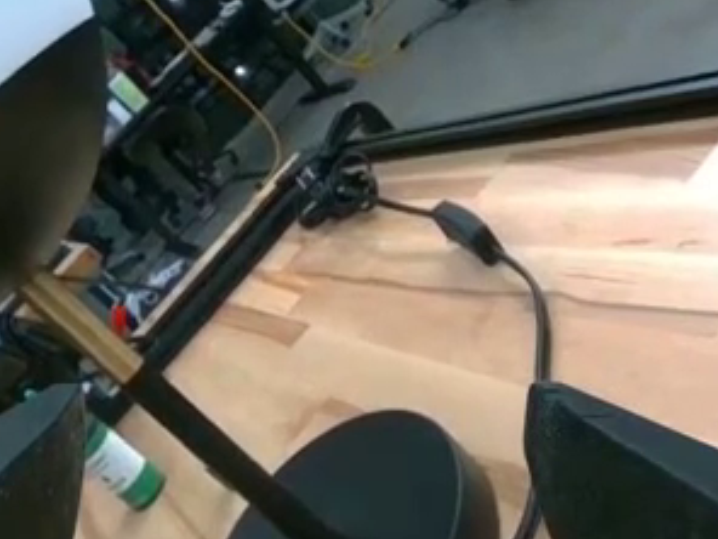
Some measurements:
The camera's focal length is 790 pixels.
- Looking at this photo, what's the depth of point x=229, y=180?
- 187.2in
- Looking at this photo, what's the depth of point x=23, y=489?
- 2.9in
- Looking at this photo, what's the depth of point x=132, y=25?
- 160.0in
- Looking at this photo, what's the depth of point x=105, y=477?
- 22.0in
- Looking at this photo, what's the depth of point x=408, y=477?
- 13.9in
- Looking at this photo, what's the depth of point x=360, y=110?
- 33.6in
